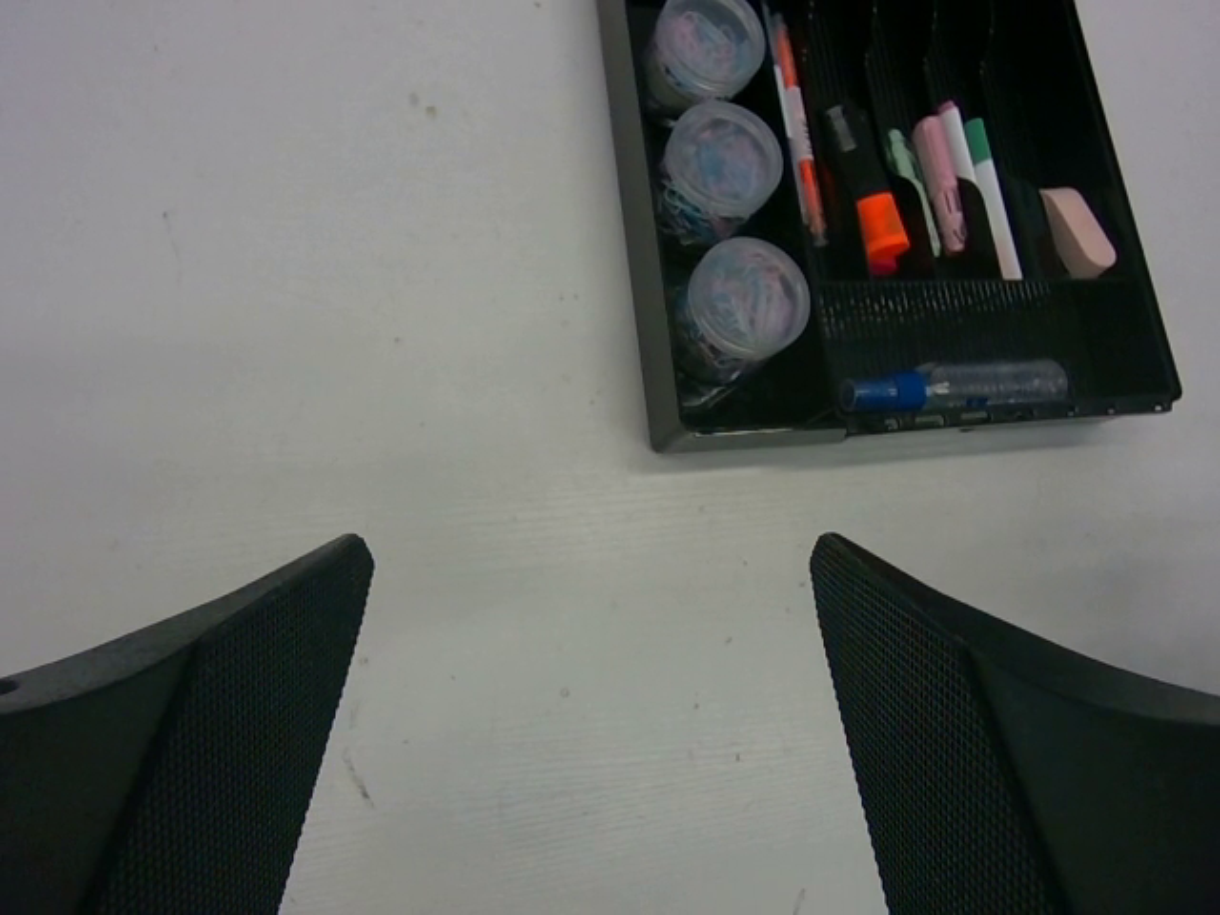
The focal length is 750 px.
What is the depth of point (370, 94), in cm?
39.2
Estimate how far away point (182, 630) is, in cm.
9.8
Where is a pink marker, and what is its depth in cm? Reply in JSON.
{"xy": [929, 138], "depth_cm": 44.1}
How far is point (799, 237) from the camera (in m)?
0.38
